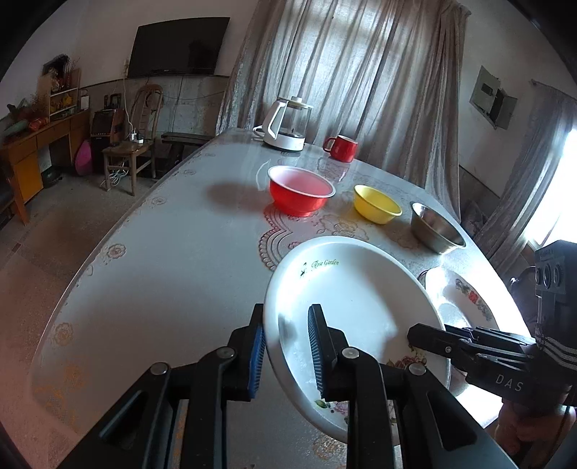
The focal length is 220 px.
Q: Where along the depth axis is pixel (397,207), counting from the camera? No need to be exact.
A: 45 centimetres
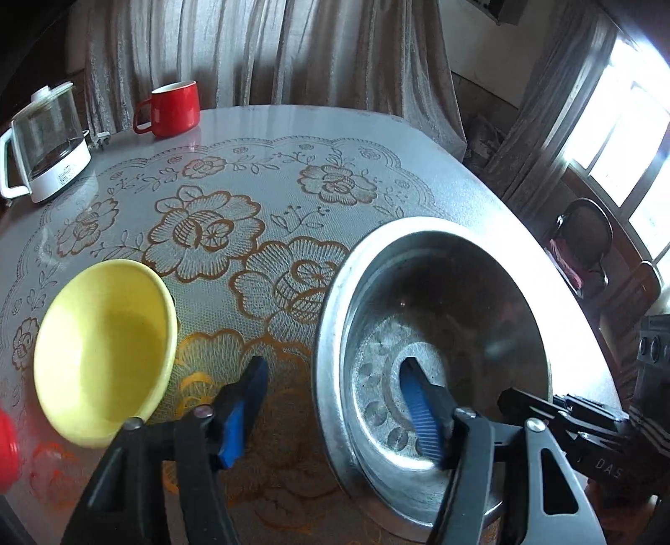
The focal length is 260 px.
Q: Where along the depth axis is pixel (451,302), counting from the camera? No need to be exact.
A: 17 centimetres
